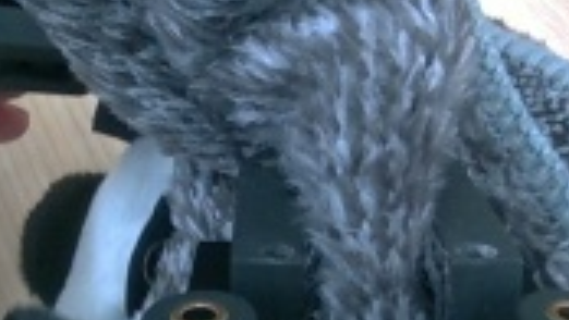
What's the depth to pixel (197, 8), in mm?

Close to 82 millimetres.

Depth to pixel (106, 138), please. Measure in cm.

Maybe 25.7 centimetres.

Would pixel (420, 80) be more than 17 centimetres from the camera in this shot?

no

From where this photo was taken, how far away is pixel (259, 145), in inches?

Roughly 3.7 inches from the viewpoint.

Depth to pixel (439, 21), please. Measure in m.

Maybe 0.081 metres.

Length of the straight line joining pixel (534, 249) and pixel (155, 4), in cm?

Around 5.8 centimetres, point to point.

